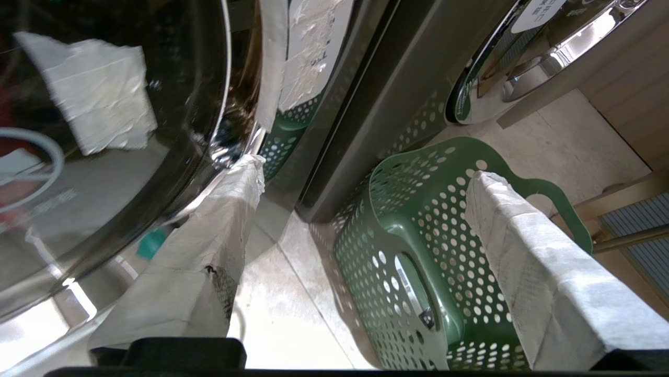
What's the camera depth reading for the spot at x=444, y=208?
Around 64.7 cm

Distance of the spot at x=429, y=255 from the lens?
Around 71.6 cm

So how far is the spot at x=484, y=17 from the spot at x=465, y=333?
Around 57.8 cm

Report the point-to-point distance between the spot at x=535, y=164 and the spot at x=444, y=208.
Around 64.3 cm

I need to know which is nearer the camera, the spot at x=465, y=333 or the spot at x=484, y=17.
The spot at x=484, y=17

